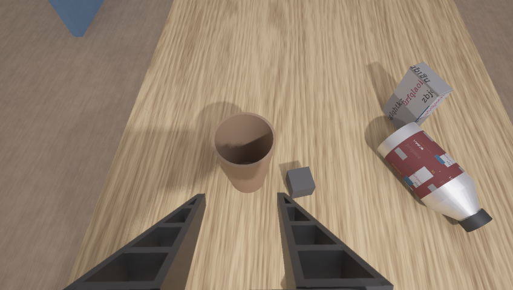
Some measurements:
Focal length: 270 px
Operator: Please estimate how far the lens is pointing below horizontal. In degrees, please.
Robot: 60
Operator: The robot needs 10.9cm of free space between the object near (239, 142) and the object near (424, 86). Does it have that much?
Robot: yes
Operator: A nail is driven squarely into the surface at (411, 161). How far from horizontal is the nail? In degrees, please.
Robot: 40
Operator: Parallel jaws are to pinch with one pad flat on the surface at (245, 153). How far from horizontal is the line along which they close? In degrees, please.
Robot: 6
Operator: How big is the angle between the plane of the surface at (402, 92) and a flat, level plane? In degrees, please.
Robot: 90
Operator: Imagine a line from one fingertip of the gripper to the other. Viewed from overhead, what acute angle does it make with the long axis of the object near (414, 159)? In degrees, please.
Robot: 62
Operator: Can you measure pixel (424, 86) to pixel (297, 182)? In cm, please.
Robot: 19.8
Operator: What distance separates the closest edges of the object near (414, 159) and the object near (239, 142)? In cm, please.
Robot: 15.1
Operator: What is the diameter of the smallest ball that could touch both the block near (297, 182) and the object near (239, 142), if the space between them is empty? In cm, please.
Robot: 2.5
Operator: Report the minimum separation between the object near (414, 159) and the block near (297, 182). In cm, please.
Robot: 10.0
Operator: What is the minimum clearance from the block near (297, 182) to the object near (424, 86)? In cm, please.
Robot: 16.2
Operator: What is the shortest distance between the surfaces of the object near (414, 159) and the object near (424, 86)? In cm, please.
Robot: 0.5
